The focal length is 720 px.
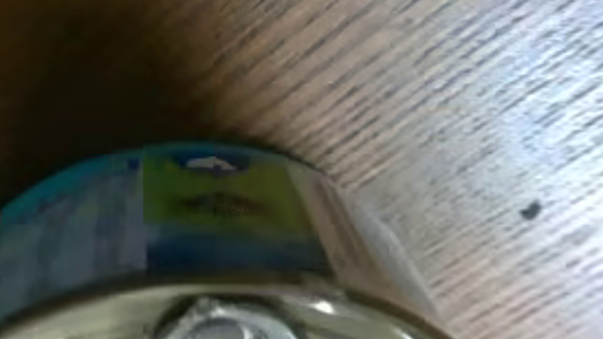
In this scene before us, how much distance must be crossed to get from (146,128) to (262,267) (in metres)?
0.034

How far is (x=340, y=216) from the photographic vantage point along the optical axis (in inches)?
3.39

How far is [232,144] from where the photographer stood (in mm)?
98

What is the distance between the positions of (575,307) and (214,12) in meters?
0.075

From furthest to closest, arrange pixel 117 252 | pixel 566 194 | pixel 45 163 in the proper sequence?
pixel 566 194 → pixel 45 163 → pixel 117 252

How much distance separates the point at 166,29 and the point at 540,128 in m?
0.053

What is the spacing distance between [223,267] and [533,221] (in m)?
0.062

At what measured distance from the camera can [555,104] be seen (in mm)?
106

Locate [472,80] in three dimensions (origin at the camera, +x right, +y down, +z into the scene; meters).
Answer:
(0.021, -0.012, 0.102)

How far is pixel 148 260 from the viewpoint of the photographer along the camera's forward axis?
6.8 centimetres

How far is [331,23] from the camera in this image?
9.4cm

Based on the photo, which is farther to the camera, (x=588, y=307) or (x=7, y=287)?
(x=588, y=307)

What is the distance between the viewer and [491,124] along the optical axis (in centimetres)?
10.5

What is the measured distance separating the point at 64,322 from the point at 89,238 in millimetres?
11

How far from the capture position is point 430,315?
0.250ft

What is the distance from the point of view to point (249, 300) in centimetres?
7.0

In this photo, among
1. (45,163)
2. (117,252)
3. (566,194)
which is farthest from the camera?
(566,194)

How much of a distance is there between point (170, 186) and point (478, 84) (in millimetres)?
45

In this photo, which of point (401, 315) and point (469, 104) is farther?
point (469, 104)

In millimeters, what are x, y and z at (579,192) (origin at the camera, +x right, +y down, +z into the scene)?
(39, 3, 113)

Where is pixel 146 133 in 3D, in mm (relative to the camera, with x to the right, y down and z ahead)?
(-21, -5, 94)

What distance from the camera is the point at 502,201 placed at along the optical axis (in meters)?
0.111

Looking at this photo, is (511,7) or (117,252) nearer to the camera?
(117,252)
